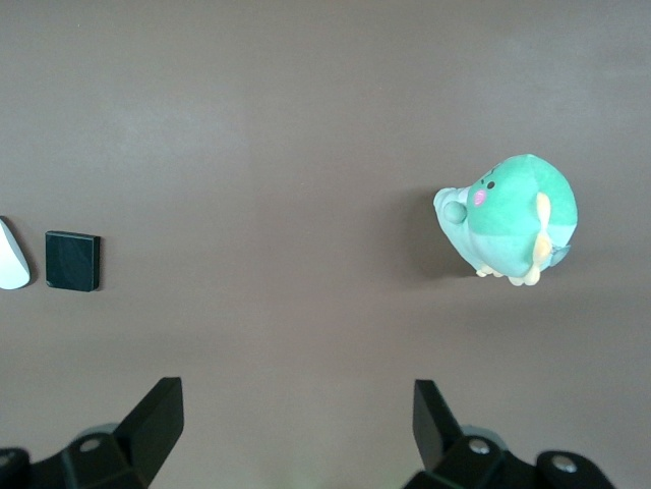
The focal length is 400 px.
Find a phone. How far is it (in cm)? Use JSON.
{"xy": [72, 262], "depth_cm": 57.7}
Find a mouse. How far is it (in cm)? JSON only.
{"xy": [11, 260], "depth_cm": 58.4}
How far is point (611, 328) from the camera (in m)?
0.572
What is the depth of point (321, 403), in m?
0.615
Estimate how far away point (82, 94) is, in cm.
54.9
